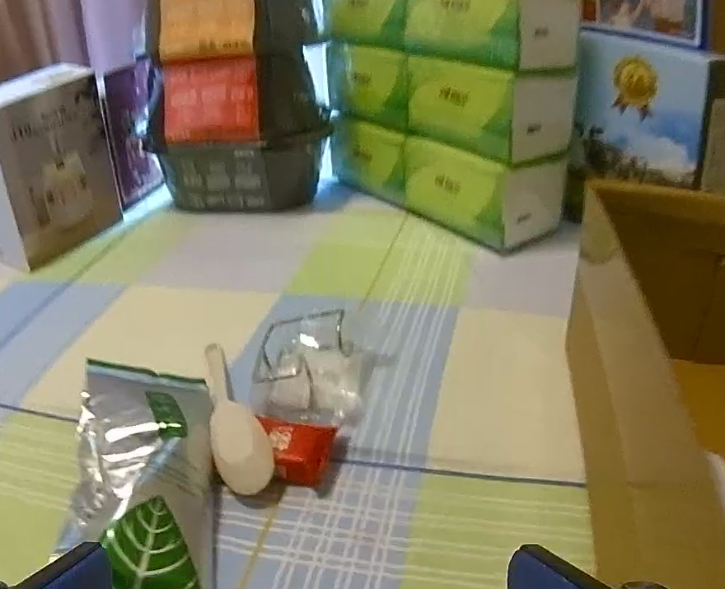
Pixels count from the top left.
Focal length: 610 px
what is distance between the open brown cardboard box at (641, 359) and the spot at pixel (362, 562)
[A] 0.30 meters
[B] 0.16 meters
B

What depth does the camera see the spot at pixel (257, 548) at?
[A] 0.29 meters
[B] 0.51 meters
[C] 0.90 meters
A

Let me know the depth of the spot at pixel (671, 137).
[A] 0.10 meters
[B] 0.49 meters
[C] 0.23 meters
B

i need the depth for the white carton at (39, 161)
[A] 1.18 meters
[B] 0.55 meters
B

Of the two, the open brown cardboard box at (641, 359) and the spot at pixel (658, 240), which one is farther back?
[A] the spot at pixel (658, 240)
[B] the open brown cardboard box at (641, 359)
A

